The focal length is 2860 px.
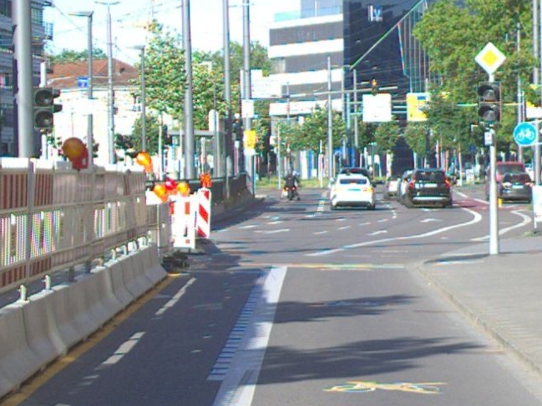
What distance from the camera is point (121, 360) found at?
76.5 ft

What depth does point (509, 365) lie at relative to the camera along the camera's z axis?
76.5 feet

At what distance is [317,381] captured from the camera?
21.1 metres

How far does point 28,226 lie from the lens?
2072 cm

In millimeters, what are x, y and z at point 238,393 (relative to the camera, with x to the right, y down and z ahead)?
(-223, 1310, 19765)

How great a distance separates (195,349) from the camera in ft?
80.6

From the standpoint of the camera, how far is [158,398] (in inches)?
769

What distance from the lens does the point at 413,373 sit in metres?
22.1

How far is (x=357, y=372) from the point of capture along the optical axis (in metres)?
22.1

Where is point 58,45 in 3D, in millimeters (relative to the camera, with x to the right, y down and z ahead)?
(-3418, -2525, 46281)

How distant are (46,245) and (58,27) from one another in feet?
80.5

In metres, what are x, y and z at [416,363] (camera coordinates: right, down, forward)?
(1.18, 1.30, 23.21)

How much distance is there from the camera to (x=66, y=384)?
20406mm
